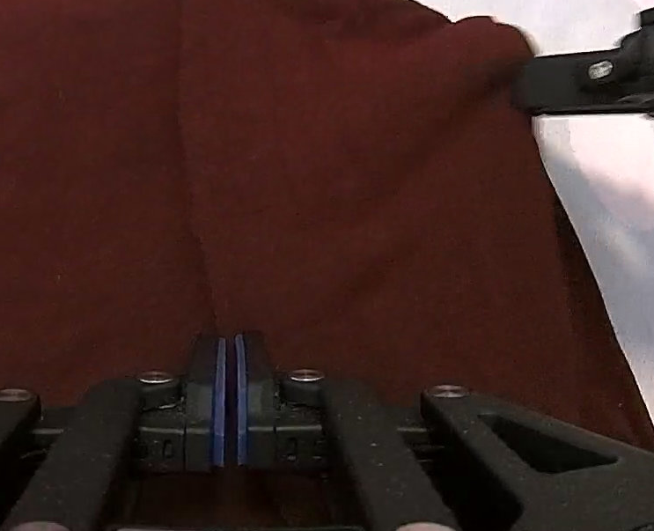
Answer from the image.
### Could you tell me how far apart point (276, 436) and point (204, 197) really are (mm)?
102 mm.

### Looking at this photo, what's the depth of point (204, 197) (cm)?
18.6 cm.

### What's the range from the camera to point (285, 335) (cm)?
17.2 cm.

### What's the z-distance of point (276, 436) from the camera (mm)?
100 mm.

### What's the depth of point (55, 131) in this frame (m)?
0.177 m.

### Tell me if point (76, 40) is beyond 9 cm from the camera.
Yes.

